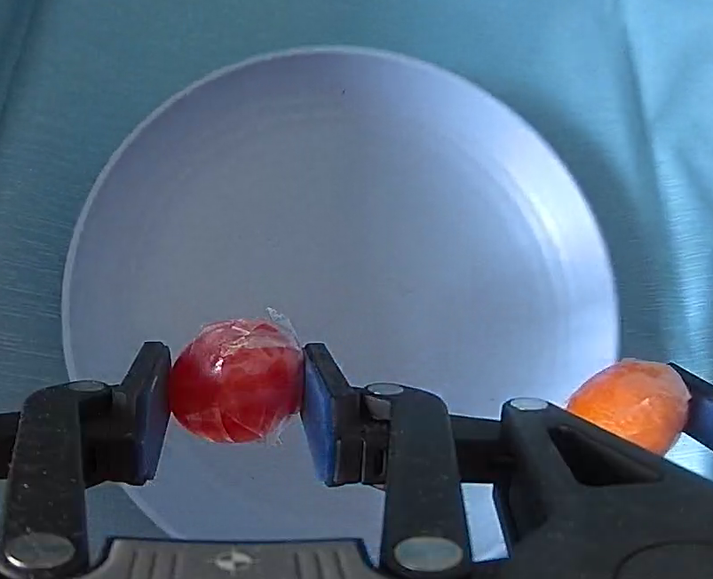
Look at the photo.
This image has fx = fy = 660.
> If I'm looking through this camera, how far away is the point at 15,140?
0.222 m
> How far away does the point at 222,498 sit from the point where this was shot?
0.207 m
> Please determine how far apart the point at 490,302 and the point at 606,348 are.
0.048 m
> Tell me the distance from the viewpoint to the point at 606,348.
0.235 m
